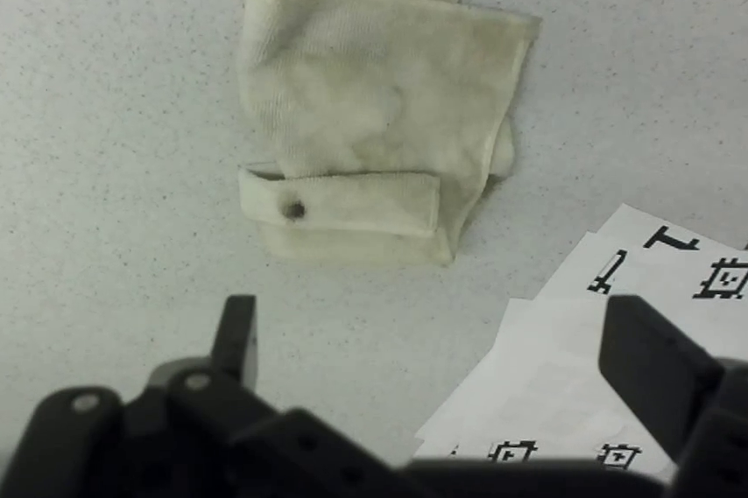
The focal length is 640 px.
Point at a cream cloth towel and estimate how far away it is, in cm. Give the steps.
Pixel: (379, 67)
Opposite edges: (241, 95), (512, 95)
Apparent size = 512 - 241 = 271 px
True size ~ 15.5 cm
Depth = focal length * true size / apparent size = 640 * 15.5 / 271 = 36.6 cm
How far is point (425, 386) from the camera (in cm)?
55.0
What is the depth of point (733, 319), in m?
0.514
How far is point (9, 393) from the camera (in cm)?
53.3
